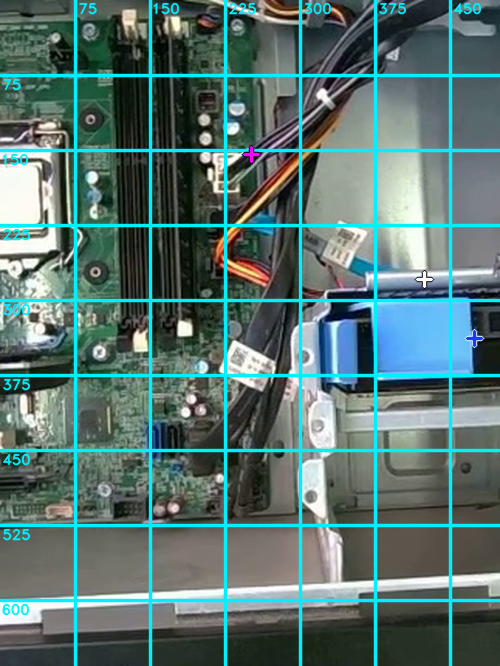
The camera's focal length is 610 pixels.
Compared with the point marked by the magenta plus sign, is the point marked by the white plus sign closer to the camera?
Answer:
Yes.
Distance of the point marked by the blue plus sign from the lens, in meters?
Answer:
0.159 meters.
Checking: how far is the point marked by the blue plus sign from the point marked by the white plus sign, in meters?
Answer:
0.021 meters.
